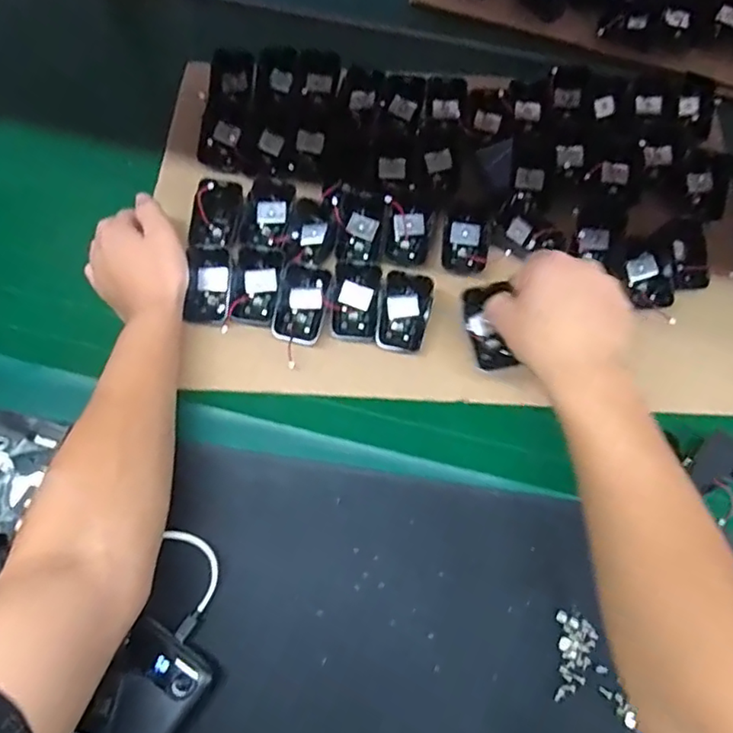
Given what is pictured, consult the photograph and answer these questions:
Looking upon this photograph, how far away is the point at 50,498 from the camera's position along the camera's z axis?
35.9 centimetres

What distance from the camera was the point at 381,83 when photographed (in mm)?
613

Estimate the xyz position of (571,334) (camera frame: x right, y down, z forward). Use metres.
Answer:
(0.128, -0.020, 0.365)

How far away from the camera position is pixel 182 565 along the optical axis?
42.3 centimetres

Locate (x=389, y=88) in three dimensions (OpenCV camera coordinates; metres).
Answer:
(0.024, -0.291, 0.609)

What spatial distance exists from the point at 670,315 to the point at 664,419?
0.101m

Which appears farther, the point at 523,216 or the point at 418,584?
the point at 523,216

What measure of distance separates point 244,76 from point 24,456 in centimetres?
45.1

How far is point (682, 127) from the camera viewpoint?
0.619m

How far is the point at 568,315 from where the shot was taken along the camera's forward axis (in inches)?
14.50

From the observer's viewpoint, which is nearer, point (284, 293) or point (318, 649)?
point (318, 649)

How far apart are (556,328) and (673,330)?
226 mm

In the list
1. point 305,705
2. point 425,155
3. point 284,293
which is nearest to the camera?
point 305,705

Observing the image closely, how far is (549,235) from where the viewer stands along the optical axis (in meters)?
0.558

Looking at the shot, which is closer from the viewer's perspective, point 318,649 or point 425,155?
point 318,649

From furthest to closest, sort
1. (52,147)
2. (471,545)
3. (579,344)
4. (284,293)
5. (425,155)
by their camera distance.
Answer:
(52,147) → (425,155) → (284,293) → (471,545) → (579,344)

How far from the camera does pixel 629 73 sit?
61.7cm

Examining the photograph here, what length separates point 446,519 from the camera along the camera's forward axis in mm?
460

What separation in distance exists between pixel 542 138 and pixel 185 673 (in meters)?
0.586

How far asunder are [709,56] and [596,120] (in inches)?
6.39

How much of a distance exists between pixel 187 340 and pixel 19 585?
9.31 inches

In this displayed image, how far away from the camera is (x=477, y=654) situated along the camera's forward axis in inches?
16.85

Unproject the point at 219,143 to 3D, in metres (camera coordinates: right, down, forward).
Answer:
(-0.150, -0.226, 0.591)
